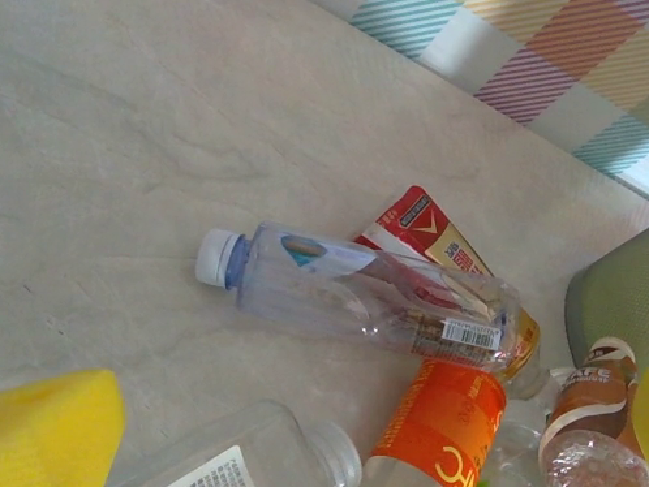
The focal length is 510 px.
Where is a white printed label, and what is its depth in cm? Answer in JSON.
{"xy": [472, 333], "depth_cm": 27.1}
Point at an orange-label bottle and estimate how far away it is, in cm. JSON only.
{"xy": [442, 427], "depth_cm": 27.6}
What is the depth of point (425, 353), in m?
0.277
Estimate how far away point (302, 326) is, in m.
0.287
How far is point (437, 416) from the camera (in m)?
0.282
